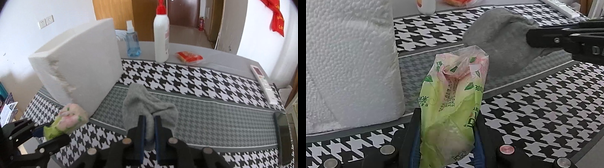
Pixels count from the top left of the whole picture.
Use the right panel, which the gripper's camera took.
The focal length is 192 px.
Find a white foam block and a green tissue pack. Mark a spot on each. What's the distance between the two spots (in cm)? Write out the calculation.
White foam block: pixel (314, 53), depth ≈ 14.4 cm
Green tissue pack: pixel (451, 112), depth ≈ 9.9 cm
Difference across the image ≈ 12.7 cm
Depth difference = 14.4 − 9.9 = 4.5 cm
Straight-line distance = √(difference across the image² + depth difference²) = √(12.7² + 4.5²) = 13.5 cm
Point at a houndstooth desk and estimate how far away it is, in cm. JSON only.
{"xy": [554, 115], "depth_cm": 22.1}
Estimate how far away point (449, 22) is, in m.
0.396
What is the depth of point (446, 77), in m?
0.120
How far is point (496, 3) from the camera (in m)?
0.495
